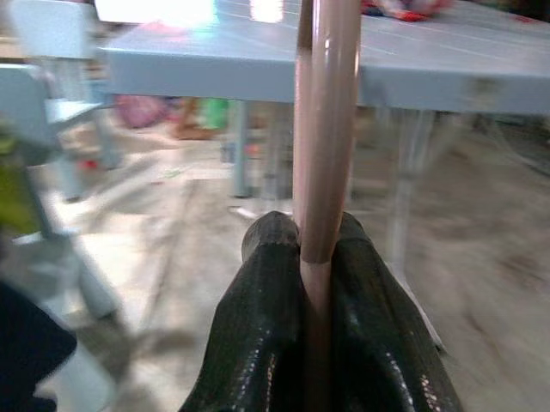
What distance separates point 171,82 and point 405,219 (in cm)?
74.0

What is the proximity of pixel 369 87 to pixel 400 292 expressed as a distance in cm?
32.8

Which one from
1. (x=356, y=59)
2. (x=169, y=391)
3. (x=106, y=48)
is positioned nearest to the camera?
(x=356, y=59)

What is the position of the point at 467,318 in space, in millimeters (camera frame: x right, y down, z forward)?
(528, 319, 954)

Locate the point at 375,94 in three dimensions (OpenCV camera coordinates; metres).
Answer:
(0.102, -0.113, 0.357)

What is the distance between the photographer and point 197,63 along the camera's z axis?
336 millimetres

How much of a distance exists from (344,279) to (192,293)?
3.216 ft

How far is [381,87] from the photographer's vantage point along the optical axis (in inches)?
13.88

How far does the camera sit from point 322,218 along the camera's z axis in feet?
0.213

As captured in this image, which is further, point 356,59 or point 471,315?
point 471,315

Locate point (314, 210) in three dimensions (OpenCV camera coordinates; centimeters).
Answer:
(0.7, 0.1, 6.5)

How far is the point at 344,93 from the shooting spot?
6.0 centimetres

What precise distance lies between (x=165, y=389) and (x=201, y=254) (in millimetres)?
414

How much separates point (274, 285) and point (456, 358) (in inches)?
39.09

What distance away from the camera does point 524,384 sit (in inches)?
32.53

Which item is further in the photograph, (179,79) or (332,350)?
(179,79)

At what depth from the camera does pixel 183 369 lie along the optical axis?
814 mm

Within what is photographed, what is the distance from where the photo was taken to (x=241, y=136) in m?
1.218

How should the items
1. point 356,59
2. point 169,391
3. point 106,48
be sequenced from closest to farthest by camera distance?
point 356,59
point 106,48
point 169,391

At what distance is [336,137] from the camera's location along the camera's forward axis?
0.061 metres

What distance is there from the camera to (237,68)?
0.339 meters

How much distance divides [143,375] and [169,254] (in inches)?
15.05
